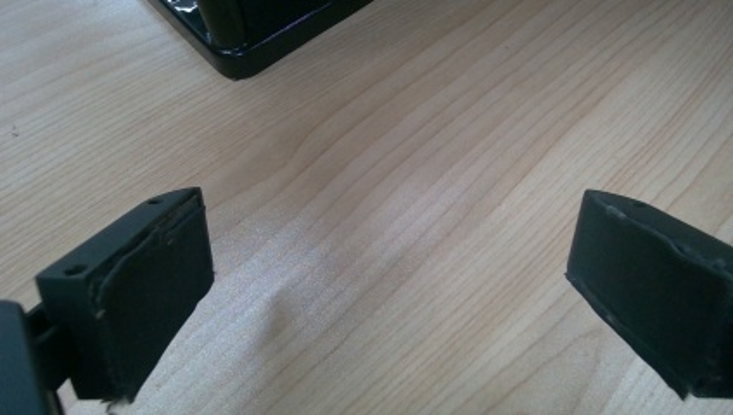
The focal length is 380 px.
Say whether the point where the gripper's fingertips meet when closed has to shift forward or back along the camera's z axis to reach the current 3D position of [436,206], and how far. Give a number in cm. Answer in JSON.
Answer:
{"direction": "forward", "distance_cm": 3.4}

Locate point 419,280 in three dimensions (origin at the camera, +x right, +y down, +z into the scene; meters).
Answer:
(0.019, 0.026, 0.134)

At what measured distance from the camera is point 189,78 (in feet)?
0.554

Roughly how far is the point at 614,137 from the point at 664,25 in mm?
83

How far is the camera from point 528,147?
0.157 m

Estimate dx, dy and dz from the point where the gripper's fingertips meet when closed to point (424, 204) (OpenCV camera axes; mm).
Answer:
(13, -3, 34)

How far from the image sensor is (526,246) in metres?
0.140

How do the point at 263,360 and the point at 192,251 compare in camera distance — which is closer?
the point at 192,251

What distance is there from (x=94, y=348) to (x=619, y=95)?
0.678 ft

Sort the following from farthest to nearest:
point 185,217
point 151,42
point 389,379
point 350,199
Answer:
point 151,42 > point 350,199 > point 389,379 > point 185,217

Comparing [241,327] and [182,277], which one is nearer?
[182,277]

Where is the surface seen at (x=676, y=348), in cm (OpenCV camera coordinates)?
(5.3, 2.4, 6.4)

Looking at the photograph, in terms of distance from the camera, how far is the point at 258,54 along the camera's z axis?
164 millimetres

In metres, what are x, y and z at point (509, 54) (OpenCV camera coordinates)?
(0.068, -0.073, 0.179)

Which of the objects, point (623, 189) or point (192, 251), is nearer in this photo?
point (192, 251)

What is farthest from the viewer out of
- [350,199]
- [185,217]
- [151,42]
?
[151,42]

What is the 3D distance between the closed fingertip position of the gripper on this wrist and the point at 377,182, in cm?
4.0

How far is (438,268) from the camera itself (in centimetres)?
13.6

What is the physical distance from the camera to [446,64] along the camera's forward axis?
17.5cm

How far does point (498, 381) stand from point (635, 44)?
175 millimetres

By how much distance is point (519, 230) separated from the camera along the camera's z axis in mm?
142

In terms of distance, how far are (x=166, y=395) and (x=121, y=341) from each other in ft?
0.230

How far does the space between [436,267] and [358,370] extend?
44mm

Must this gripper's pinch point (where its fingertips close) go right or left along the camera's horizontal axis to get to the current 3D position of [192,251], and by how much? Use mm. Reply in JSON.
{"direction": "left", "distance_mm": 48}

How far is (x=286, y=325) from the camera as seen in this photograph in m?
0.127

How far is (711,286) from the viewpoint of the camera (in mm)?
58

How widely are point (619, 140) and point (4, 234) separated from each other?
246mm
